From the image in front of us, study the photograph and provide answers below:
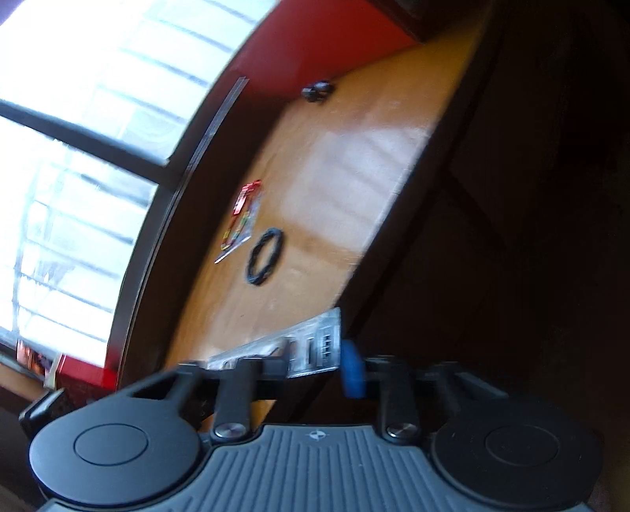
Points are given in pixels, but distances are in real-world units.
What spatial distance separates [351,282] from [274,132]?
1.342 ft

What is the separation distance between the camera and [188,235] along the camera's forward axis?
54.1cm

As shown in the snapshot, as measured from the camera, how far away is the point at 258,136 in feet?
1.705

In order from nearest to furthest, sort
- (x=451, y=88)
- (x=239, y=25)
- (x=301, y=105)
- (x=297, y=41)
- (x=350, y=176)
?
(x=451, y=88)
(x=350, y=176)
(x=297, y=41)
(x=301, y=105)
(x=239, y=25)

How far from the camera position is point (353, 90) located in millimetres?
270

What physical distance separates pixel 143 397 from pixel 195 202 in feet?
1.724

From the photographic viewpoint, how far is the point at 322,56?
0.271 m

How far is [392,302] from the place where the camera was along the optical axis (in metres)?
0.195

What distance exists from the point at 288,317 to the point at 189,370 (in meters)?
0.132

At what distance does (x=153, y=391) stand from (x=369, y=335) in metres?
0.154

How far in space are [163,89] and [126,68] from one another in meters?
0.142

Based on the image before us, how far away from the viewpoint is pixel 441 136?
163 mm

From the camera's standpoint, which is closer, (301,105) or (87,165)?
(301,105)

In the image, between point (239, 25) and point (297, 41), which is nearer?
point (297, 41)

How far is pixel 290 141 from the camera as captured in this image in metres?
0.370

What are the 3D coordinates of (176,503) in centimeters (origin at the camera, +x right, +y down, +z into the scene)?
(-2.4, 3.9, 3.3)

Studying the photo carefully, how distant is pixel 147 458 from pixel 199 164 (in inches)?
21.76

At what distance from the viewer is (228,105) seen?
47.9cm

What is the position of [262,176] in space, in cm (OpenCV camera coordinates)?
(-8.5, -14.3, 41.1)

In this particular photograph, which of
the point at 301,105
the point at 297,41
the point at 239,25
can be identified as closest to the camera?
the point at 297,41

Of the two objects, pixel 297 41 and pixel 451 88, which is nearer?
pixel 451 88

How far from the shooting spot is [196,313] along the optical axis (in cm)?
45.3

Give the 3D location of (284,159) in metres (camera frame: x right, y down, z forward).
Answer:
(-0.045, -0.145, 0.354)
